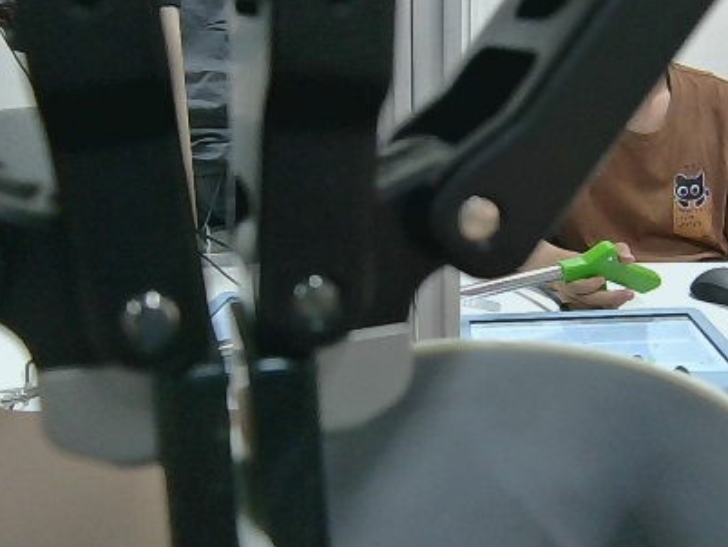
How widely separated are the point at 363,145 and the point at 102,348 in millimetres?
35

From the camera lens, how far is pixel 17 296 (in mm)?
89

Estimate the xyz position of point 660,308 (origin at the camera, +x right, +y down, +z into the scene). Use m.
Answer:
(0.360, 0.043, 0.999)

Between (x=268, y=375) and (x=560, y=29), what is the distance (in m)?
0.053

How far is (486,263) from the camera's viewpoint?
0.336ft

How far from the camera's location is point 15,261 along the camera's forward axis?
0.287 ft

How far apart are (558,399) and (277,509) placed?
7.1 centimetres

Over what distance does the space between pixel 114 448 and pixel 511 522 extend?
0.085m

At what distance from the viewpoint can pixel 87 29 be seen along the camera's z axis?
0.078 m

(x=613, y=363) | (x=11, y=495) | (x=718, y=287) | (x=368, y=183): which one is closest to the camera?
(x=368, y=183)

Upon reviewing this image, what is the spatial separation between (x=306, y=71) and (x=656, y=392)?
0.093 meters

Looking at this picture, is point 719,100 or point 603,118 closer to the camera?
point 603,118

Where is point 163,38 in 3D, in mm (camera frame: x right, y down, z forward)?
(-19, -22, 81)

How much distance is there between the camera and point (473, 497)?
158 mm

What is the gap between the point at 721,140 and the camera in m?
1.421

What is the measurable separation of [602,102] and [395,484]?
0.278 feet

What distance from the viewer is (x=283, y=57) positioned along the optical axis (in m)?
0.082

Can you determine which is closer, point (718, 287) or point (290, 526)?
point (290, 526)

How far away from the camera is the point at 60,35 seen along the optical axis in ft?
0.255

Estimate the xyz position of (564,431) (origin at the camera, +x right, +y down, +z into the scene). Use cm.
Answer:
(3.7, 3.0, 15.5)

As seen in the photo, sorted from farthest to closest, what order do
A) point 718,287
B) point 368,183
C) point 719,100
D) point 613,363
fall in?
1. point 719,100
2. point 718,287
3. point 613,363
4. point 368,183

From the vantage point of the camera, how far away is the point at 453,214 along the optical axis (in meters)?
0.098

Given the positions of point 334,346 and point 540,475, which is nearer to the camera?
point 334,346
